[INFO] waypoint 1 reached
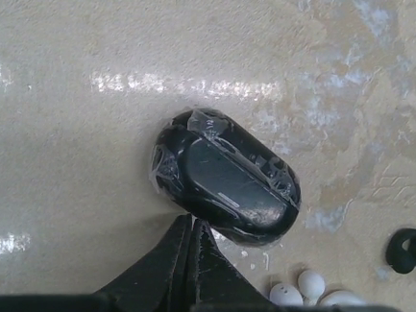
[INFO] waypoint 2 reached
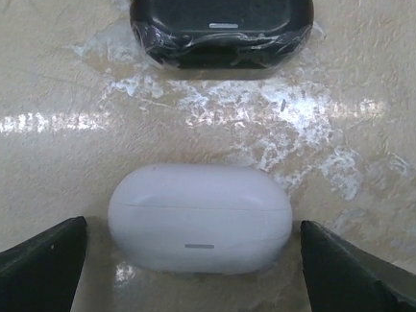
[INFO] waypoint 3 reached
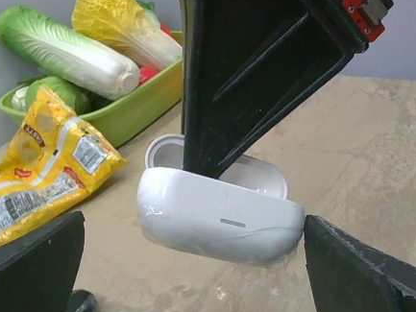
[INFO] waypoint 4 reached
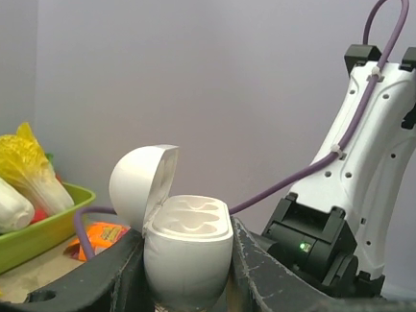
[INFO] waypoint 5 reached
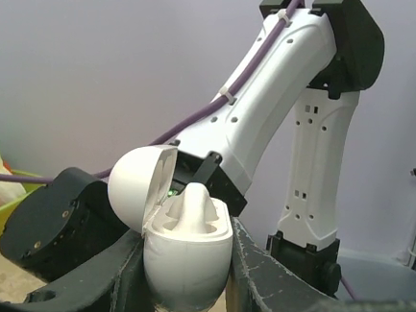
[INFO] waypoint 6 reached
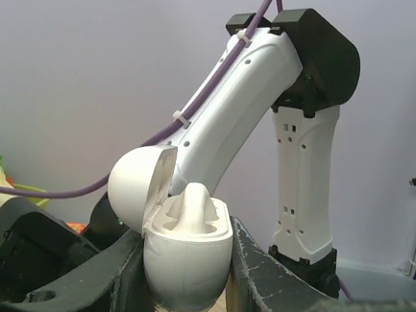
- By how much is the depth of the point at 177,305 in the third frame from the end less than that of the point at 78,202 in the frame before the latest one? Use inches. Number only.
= 4.1
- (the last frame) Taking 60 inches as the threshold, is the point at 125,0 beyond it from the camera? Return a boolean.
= false
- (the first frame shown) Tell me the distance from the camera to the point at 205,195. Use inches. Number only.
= 5.4
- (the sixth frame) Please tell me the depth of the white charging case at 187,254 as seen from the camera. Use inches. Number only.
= 3.7
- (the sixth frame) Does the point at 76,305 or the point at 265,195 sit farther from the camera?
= point at 265,195
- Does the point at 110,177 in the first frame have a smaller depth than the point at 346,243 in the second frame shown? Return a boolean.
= false
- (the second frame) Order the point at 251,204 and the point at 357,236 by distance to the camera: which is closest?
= point at 251,204
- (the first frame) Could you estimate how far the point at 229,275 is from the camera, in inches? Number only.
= 3.4
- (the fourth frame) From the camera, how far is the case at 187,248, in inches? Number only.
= 4.3
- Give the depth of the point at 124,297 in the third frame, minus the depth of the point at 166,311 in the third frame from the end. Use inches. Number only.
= 9.5
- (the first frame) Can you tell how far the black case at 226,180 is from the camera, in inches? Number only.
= 5.5
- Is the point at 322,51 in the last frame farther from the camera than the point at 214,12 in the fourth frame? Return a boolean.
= false
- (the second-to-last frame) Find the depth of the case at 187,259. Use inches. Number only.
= 3.8
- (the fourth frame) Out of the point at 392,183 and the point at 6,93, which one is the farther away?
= point at 6,93
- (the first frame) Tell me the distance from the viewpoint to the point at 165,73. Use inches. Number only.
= 6.1
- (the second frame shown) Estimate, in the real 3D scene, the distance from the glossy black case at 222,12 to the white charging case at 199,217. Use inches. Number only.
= 2.8
